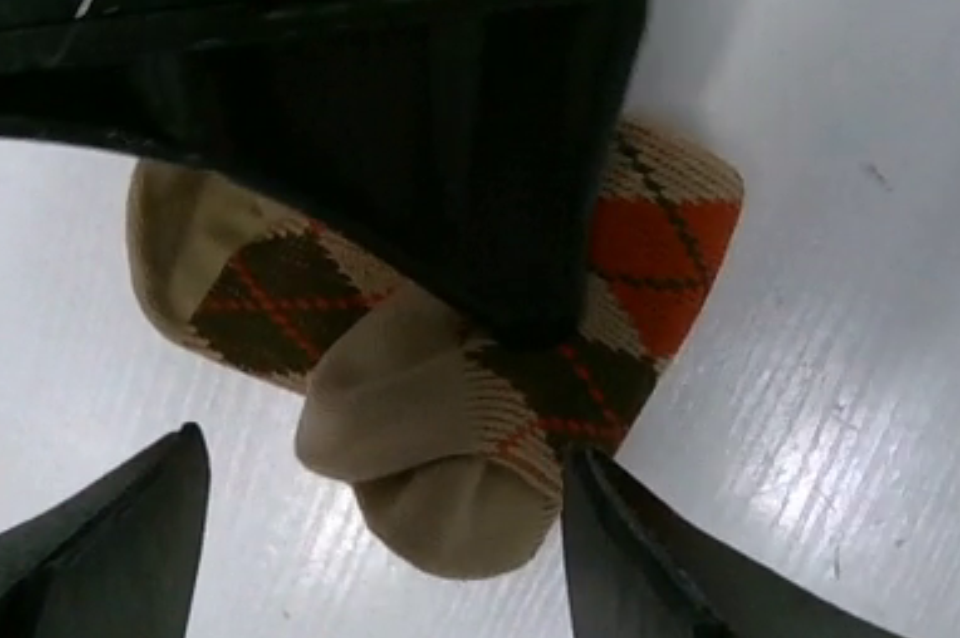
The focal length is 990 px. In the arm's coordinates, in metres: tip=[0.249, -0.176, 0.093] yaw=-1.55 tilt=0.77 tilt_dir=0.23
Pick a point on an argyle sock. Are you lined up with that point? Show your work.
Argyle sock: at (446, 428)
Spot straight below the gripper: (423, 424)
Offset right in the image ≈ 0.004 m
Offset up in the image ≈ -0.001 m
Image right, in the arm's axes = (cos(yaw), sin(yaw)) = (cos(-1.55), sin(-1.55)) = (0.021, -1.000)
Image up, in the arm's axes = (-sin(yaw), cos(yaw)) = (1.000, 0.021)
Move = offset right × image right + offset up × image up = 0.004 × (0.021, -1.000) + (-0.001) × (1.000, 0.021) = (-0.001, -0.004) m
Goal = tip + move = (0.249, -0.176) + (-0.001, -0.004) = (0.248, -0.180) m
Distance to move = √((-0.001)² + (-0.004)²) = 0.004 m
Lined up (within 0.02 m)? 0.004 < 0.02, so yes
